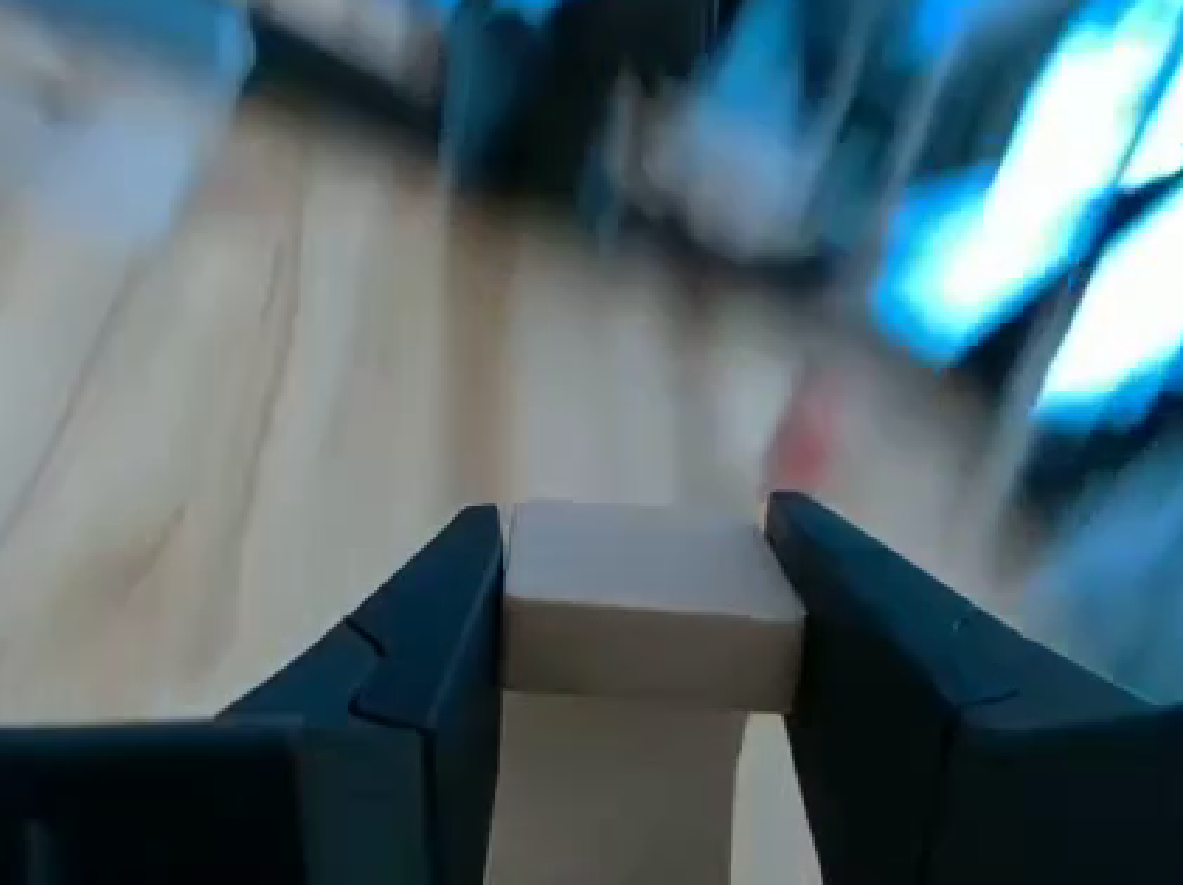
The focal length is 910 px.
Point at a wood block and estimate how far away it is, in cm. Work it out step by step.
Position in the image: (650, 602)
Endpoints: (507, 591), (801, 618)
Span in pixels = √((801 − 507)² + (618 − 591)²) = 295 px
True span ≈ 2.8 cm
Depth = focal length × true span ÷ span in pixels = 910 × 2.8 ÷ 295 = 8.6 cm
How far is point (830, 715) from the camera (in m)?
0.080
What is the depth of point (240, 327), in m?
0.389
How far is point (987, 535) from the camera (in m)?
0.561
